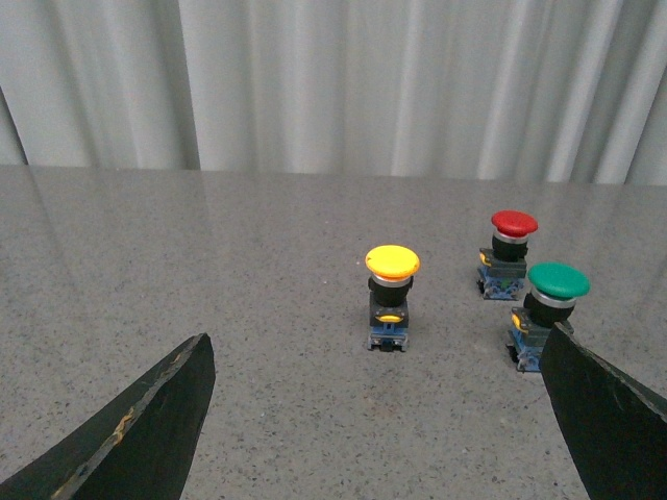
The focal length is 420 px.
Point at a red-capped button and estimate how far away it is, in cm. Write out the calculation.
Position in the image: (517, 224)
Edge pixels: (493, 223), (537, 223)
Apparent span = 537 - 493 = 44 px
Real span ≈ 3.6 cm
Depth = focal length * real span / apparent span = 420 * 3.6 / 44 = 34.4 cm
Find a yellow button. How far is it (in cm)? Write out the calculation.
Position in the image: (388, 260)
Edge pixels: (366, 262), (419, 262)
Apparent span = 419 - 366 = 53 px
Real span ≈ 3.7 cm
Depth = focal length * real span / apparent span = 420 * 3.7 / 53 = 29.3 cm
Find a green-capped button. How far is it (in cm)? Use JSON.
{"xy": [557, 280], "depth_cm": 27.2}
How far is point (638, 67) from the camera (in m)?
0.592
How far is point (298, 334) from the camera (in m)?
0.336
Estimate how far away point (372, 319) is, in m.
0.309
